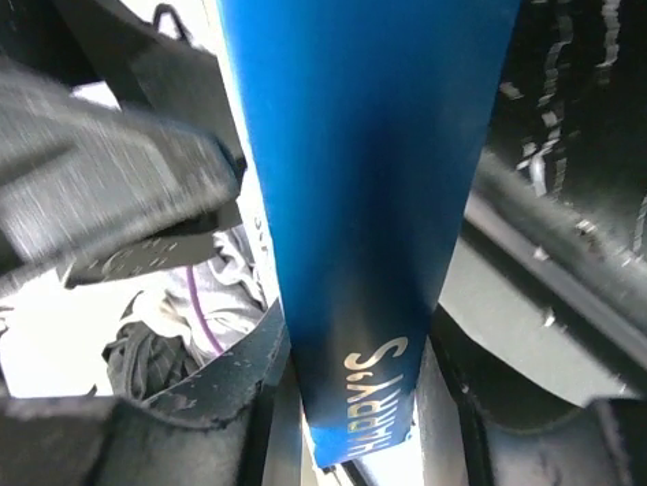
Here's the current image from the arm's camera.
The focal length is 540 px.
1. In the actual world, the point at (92, 4) is how far from the point at (112, 373)?
A. 51.6 cm
B. 30.2 cm
A
2. From the camera, how far is the point at (114, 85)?
A. 42.0 cm
B. 22.5 cm
B
3. What is the depth value of the point at (112, 373)?
A. 102.1 cm
B. 64.2 cm
C. 258.5 cm
D. 162.5 cm
B
